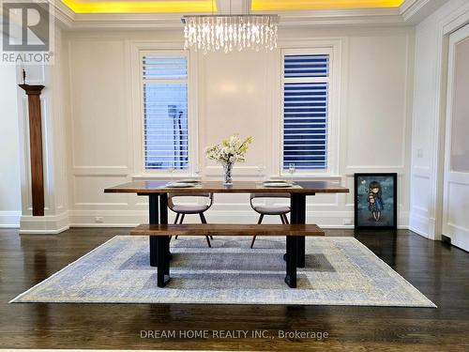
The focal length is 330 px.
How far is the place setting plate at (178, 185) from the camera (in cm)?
311.3
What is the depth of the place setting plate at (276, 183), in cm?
318.6
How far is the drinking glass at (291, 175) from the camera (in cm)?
334.3
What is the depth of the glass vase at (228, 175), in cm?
327.2
